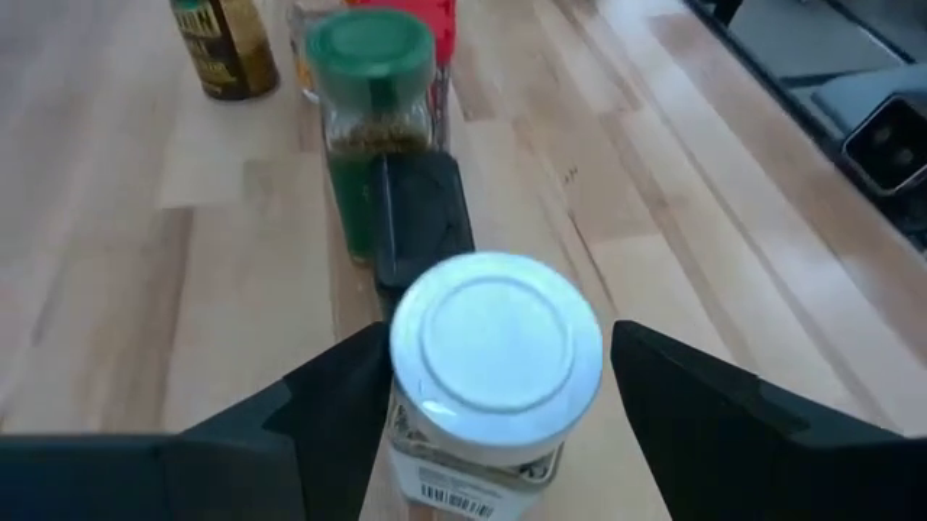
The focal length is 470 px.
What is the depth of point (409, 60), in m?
0.154
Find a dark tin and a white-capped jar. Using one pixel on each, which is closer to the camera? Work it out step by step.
Dark tin: pixel (420, 217), depth ≈ 14.7 cm
White-capped jar: pixel (497, 348), depth ≈ 9.5 cm
Comparison: 9.5 < 14.7
Closer: white-capped jar
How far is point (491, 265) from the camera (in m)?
0.105
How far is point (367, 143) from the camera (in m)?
0.168
